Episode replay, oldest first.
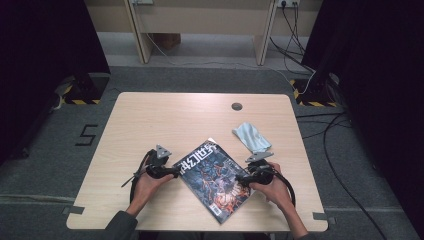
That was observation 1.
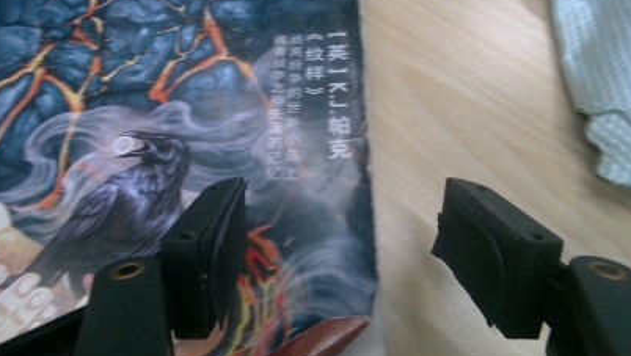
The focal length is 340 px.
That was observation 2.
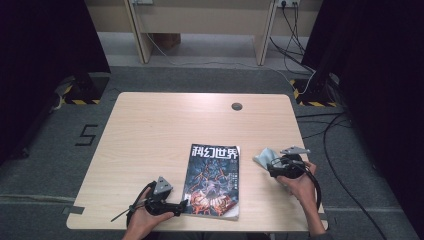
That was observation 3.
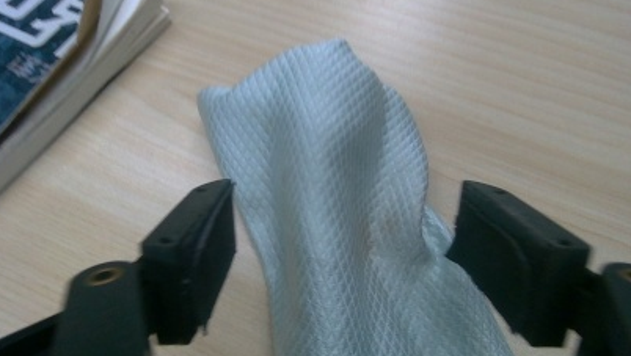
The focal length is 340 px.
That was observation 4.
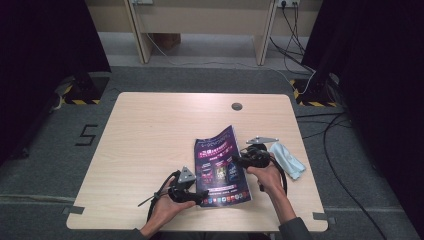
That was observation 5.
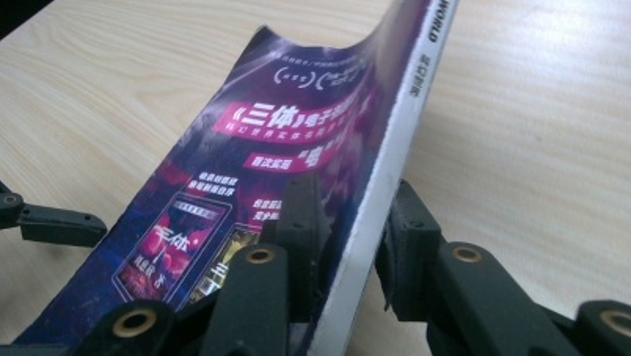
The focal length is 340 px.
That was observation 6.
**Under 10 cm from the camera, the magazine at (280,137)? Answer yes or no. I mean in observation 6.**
no

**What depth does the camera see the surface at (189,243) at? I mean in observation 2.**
The surface at (189,243) sits about 6.4 cm away.

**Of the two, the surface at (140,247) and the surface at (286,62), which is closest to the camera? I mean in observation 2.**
The surface at (140,247), by the look of it.

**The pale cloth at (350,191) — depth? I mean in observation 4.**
I'd say 12.1 cm.

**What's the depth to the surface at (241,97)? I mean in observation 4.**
I'd say 13.3 cm.

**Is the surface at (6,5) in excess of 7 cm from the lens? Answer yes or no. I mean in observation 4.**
yes

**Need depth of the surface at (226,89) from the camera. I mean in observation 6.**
24.0 cm.

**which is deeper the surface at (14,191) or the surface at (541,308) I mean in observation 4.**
The surface at (14,191), by depth.

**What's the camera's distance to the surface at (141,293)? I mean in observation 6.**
The camera is 17.1 cm from the surface at (141,293).

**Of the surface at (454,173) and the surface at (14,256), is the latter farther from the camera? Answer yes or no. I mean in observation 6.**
yes

